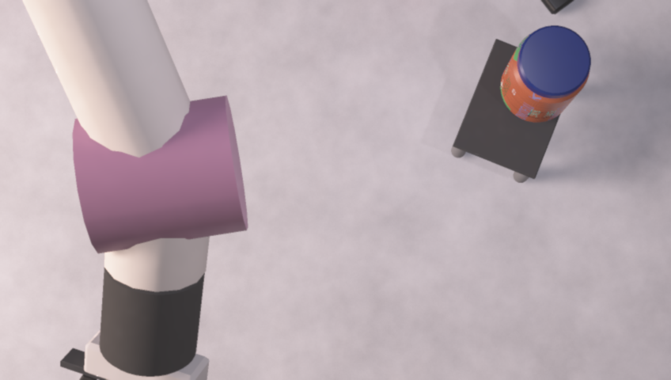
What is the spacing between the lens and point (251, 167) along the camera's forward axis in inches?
50.26

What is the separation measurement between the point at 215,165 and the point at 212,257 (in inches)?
17.94

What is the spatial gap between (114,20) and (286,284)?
518 millimetres

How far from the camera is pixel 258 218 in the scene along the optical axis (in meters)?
1.27

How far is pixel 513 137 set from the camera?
120.5cm

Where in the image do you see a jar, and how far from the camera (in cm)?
[545,74], 109.7 cm

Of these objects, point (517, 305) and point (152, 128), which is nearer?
point (152, 128)

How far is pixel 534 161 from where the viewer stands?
47.31 inches

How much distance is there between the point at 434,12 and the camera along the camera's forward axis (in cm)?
129.7

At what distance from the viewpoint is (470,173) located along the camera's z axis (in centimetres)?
127.5

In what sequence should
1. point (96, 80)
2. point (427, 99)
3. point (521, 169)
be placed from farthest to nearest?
1. point (427, 99)
2. point (521, 169)
3. point (96, 80)

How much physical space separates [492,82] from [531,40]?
11.5 centimetres

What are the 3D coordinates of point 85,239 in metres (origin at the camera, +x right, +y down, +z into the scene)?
(-0.243, 0.048, 1.268)

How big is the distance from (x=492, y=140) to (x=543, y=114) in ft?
0.20

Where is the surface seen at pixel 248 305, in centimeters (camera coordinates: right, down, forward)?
(-8.3, 11.1, 125.8)

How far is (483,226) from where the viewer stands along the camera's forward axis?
1.27 metres

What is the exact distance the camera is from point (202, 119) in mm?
830
